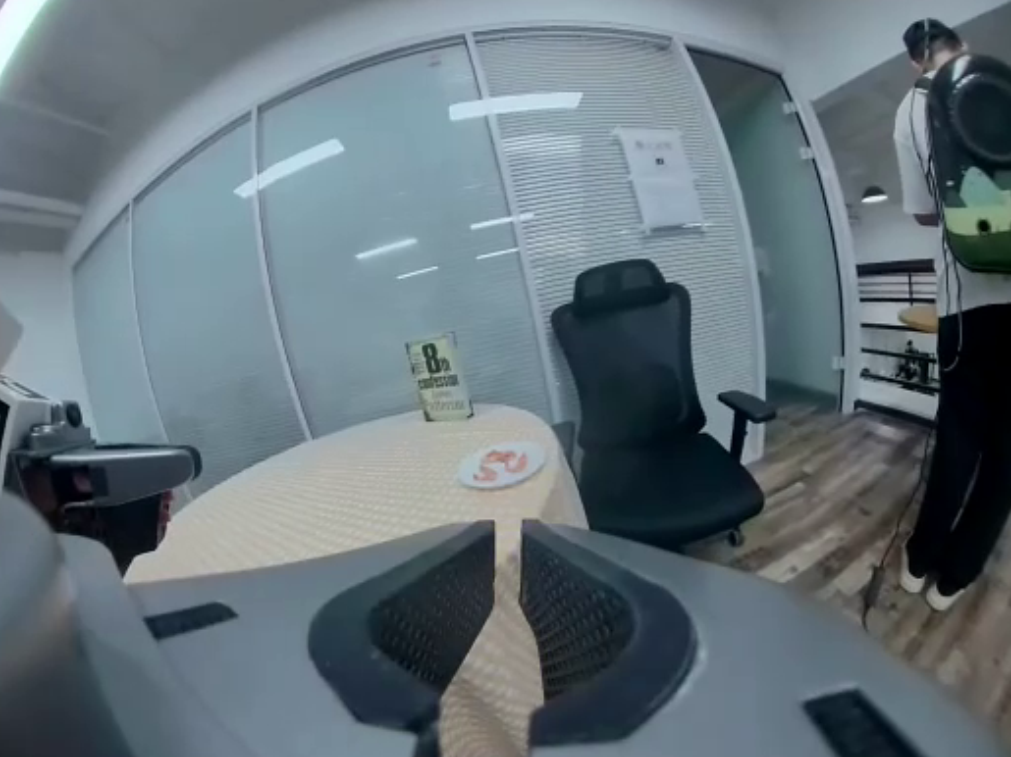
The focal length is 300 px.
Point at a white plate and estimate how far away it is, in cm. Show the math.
Pixel: (497, 467)
Endpoints: (459, 469), (545, 462)
Apparent span = √((545 - 459)² + (469 - 462)²) = 86 px
Physical span ≈ 15.2 cm
Distance from the camera = focal length × physical span / apparent span = 300 × 15.2 / 86 = 53.0 cm
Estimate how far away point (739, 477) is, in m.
0.685
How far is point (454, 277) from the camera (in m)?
1.118
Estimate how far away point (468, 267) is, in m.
1.114
